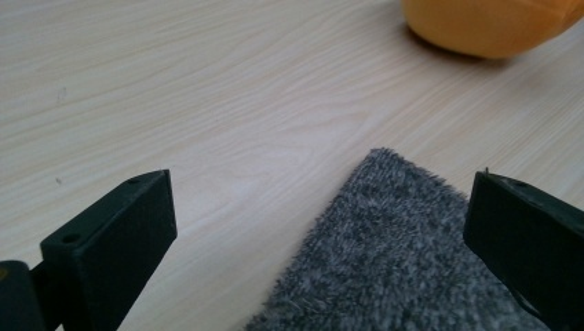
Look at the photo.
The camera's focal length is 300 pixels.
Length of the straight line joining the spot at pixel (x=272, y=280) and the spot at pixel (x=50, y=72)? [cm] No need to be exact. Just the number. 25
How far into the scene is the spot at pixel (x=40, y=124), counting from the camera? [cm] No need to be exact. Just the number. 21
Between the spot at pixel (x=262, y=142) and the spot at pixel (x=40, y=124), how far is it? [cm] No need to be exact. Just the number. 16
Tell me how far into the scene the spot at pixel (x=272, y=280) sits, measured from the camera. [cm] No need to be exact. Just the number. 17
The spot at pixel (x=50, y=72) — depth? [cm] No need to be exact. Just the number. 24
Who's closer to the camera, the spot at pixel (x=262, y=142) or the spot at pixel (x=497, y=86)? spot at pixel (x=262, y=142)
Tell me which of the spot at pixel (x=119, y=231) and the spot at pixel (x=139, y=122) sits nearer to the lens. spot at pixel (x=119, y=231)
